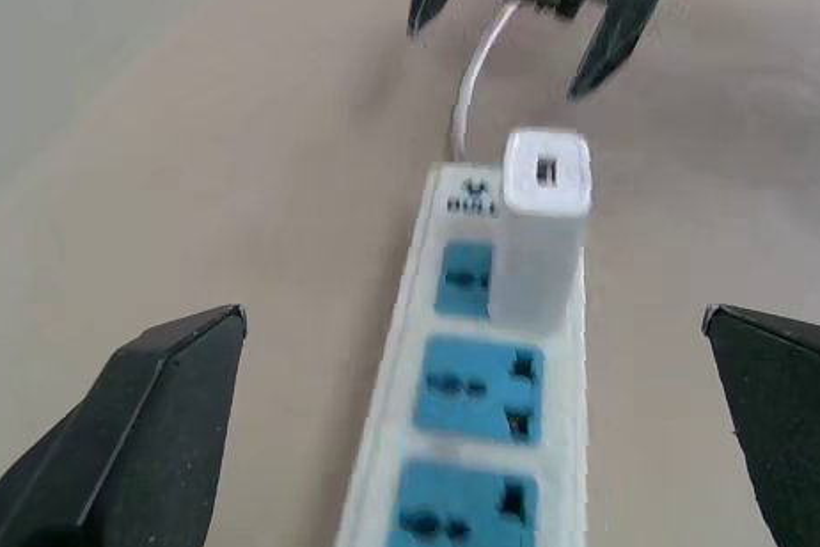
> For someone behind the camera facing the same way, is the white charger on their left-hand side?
no
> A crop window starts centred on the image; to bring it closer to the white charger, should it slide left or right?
right
